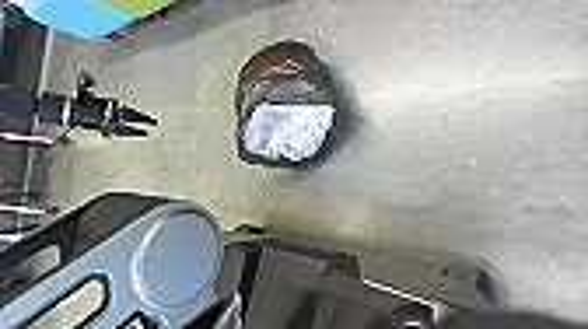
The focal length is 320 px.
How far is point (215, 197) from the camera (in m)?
1.163
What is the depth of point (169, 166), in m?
1.378
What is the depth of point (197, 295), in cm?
33.4
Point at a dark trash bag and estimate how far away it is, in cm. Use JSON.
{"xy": [285, 75], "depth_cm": 75.5}
